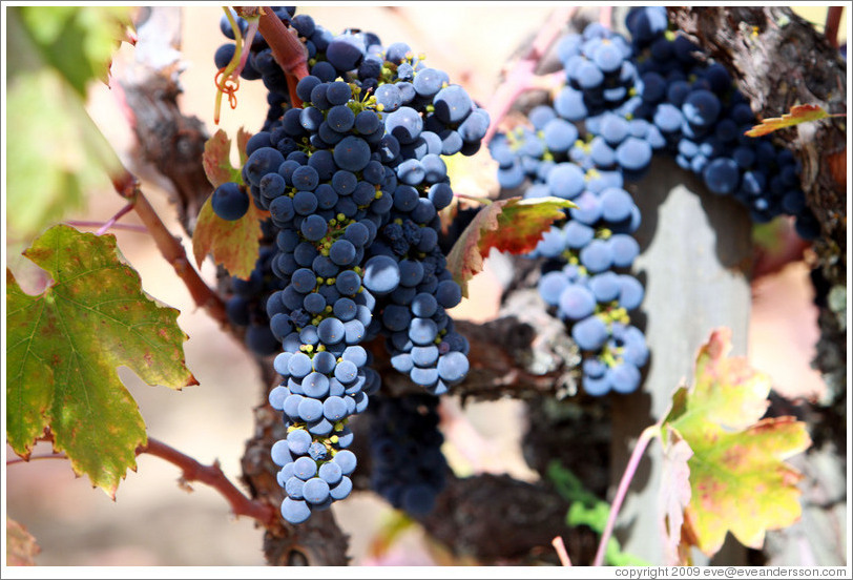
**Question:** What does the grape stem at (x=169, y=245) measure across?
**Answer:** about 1.1 centimeters

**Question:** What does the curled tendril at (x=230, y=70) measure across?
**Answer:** about 0.8 centimeters

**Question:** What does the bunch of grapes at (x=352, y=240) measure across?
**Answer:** about 8.6 centimeters

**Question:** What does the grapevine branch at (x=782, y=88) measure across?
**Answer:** about 5.0 centimeters

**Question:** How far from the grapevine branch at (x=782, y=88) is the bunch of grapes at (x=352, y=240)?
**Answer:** about 24.4 centimeters

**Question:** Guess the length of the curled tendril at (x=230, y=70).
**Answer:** about 4.4 centimeters

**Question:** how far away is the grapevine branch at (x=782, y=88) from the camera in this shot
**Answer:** about 55.1 centimeters

